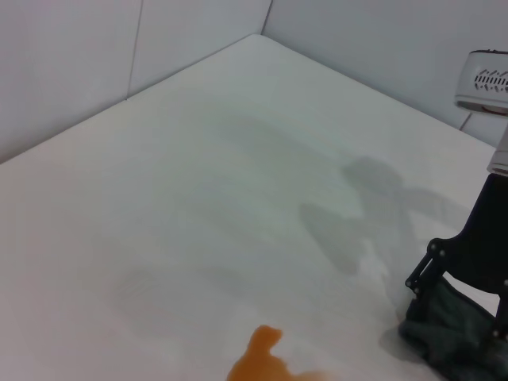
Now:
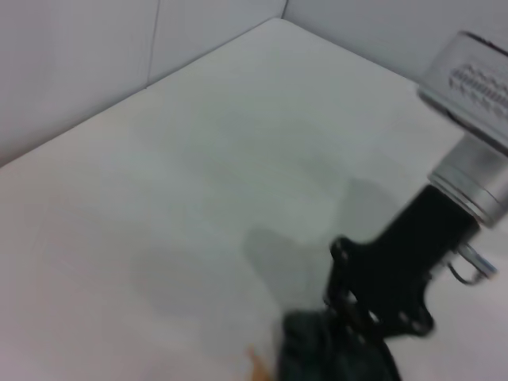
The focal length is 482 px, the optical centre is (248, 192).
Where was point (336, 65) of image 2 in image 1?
[315, 80]
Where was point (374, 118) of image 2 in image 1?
[351, 131]
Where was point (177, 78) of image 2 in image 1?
[158, 90]
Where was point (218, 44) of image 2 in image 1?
[199, 57]
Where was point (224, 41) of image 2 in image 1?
[205, 55]
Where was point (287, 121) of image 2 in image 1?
[267, 132]
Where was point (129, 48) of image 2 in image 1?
[111, 58]
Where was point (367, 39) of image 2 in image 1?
[344, 55]
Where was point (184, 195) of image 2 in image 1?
[164, 203]
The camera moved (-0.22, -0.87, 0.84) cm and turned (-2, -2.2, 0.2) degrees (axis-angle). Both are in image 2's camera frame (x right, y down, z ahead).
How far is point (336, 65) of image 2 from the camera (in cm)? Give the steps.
Same point in image 1: (315, 80)
Lens distortion: small
Corrected for the turn = (315, 80) rotated by (2, 2.2, -0.2) degrees = (334, 61)
Shift in y = 61 − 65 = -4 px, too small to triangulate
Depth by eye ≈ 79.2 cm
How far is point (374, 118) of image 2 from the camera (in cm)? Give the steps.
Same point in image 1: (351, 131)
Lens distortion: small
Corrected for the turn = (351, 131) rotated by (2, 2.2, -0.2) degrees = (371, 113)
Shift in y = 113 − 118 = -5 px, too small to triangulate
Depth by eye ≈ 69.4 cm
